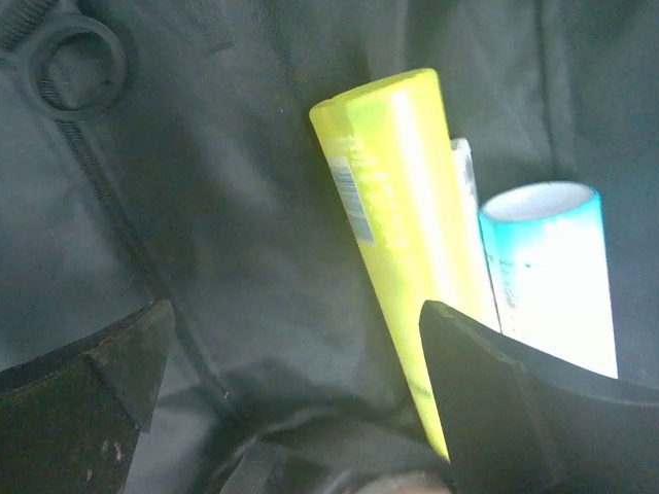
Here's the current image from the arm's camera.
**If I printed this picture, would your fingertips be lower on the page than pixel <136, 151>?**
yes

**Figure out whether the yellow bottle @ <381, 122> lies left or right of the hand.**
right

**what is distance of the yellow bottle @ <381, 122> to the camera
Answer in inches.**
5.6 inches

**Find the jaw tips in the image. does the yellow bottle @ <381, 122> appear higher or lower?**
higher

